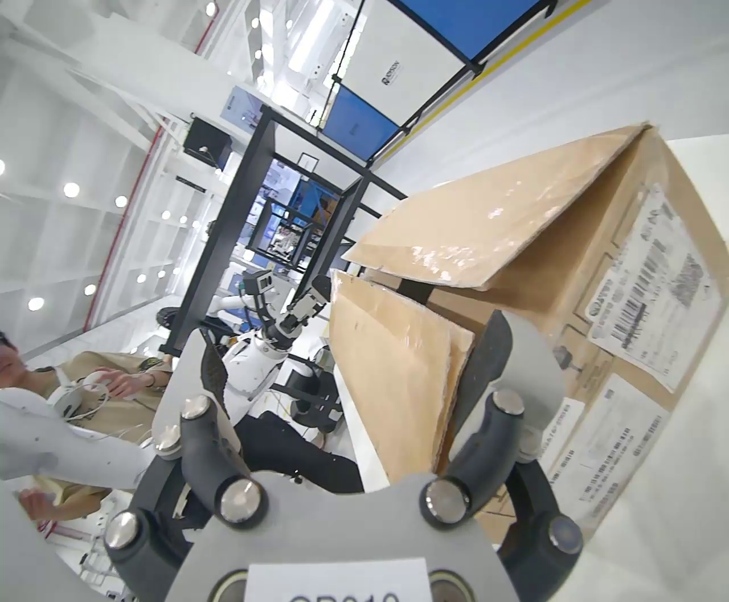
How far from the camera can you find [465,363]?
0.099 meters

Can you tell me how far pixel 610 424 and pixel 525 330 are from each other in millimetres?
127

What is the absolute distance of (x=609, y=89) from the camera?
103.4 centimetres

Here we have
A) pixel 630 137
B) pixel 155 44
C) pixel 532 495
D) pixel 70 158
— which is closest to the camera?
pixel 532 495

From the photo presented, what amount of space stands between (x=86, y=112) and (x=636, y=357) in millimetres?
5923

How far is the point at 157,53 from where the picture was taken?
8.450ft

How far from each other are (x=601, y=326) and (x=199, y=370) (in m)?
0.178

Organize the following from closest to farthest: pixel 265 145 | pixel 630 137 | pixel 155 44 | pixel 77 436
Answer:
pixel 630 137 < pixel 77 436 < pixel 265 145 < pixel 155 44

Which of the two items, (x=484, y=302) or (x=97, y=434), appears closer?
(x=484, y=302)

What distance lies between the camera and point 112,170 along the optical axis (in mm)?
4547

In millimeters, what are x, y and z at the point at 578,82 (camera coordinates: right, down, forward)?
(1078, -1010, 1205)

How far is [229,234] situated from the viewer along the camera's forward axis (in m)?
0.885

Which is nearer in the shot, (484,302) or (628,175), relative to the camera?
(628,175)

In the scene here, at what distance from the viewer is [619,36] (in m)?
1.076

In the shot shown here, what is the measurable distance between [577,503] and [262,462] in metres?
0.830

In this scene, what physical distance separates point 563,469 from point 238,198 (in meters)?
0.889

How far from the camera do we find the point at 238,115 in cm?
279.0

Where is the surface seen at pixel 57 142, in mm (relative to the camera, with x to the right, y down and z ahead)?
(-4092, -2083, 3449)

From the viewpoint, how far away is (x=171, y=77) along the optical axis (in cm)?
265.6

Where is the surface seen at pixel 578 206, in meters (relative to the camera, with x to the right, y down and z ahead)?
(0.113, -0.044, 0.132)

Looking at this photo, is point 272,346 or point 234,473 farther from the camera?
point 272,346

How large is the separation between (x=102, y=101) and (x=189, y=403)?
5829 mm

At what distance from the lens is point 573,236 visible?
129 mm
